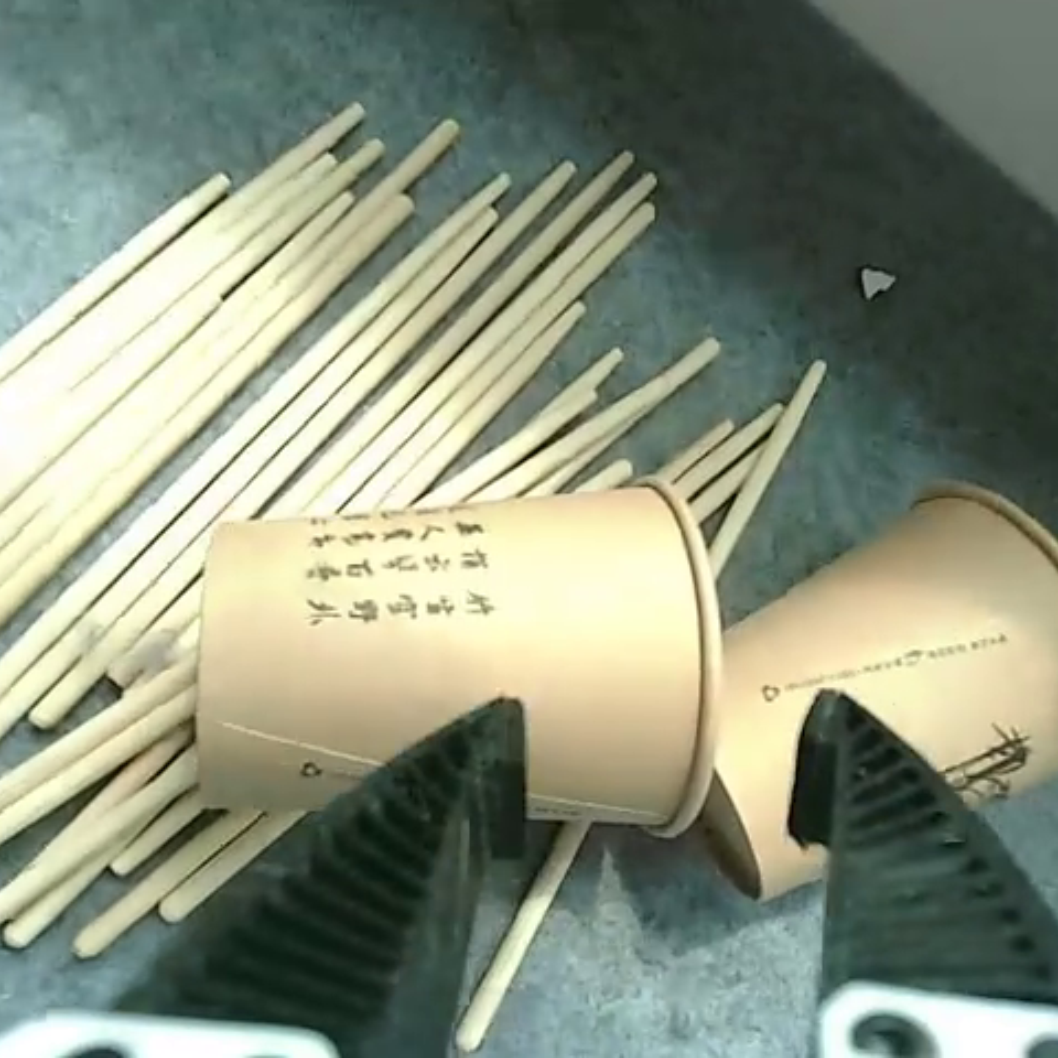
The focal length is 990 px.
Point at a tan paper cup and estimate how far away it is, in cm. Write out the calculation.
Location: (358, 633)
Edge pixels: (201, 629), (720, 662)
Size in pixels = sqrt((720 - 201)**2 + (662 - 629)**2) = 520 px
True size ~ 9.3 cm
Depth = focal length * true size / size in pixels = 990 * 9.3 / 520 = 17.7 cm
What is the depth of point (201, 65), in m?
0.243
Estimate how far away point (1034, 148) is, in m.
0.316
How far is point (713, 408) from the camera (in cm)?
26.2
